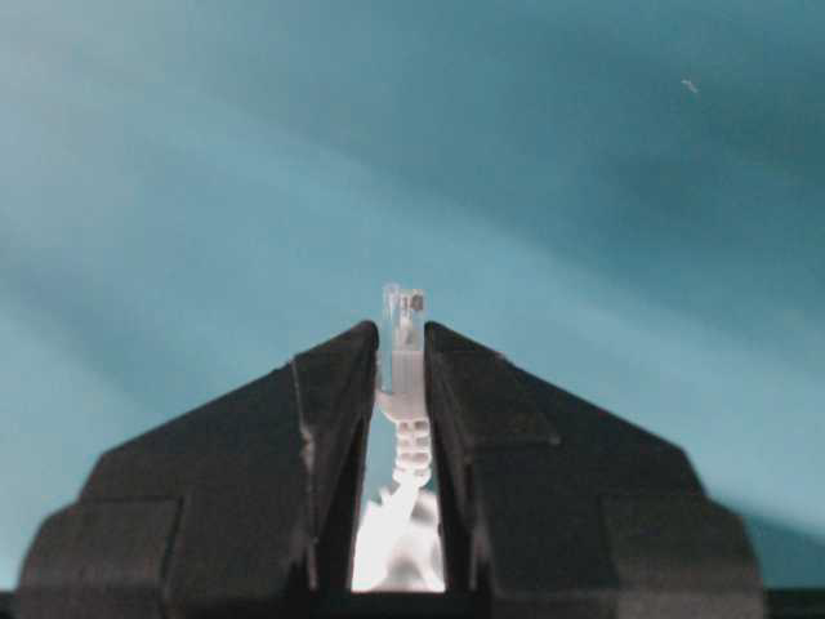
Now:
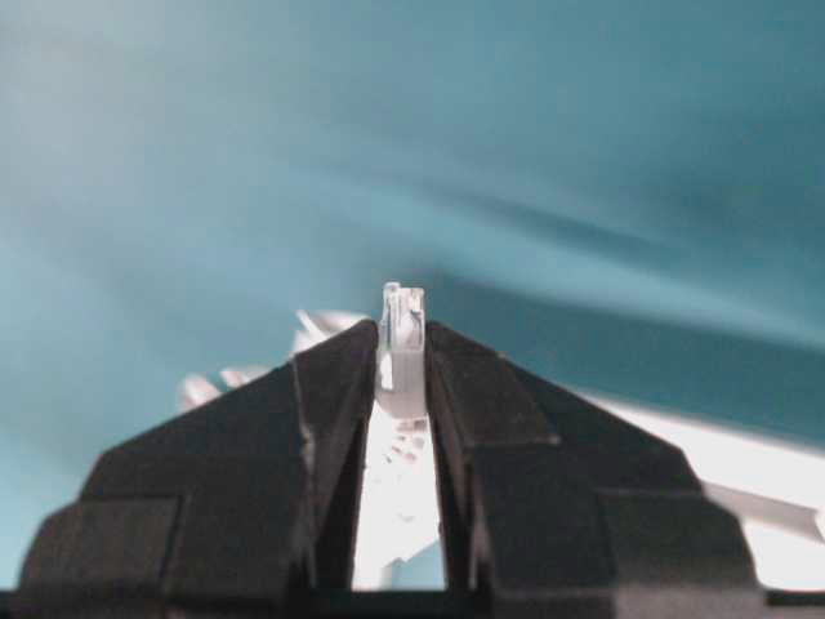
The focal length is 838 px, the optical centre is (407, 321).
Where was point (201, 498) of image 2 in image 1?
on the gripper
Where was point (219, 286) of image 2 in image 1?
hidden
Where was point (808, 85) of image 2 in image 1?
out of view
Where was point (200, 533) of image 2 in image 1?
on the gripper
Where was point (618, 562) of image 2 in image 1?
on the gripper
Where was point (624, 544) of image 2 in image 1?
on the gripper
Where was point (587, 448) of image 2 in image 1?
on the gripper
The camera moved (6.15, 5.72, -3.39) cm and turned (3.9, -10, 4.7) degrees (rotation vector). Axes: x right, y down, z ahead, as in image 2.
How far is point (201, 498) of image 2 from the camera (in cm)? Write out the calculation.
In image 1: it moves with the camera, so can't triangulate
Depth ≈ 7.7 cm
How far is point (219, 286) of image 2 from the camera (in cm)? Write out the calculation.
In image 1: hidden, so can't triangulate
Depth ≈ 29.2 cm
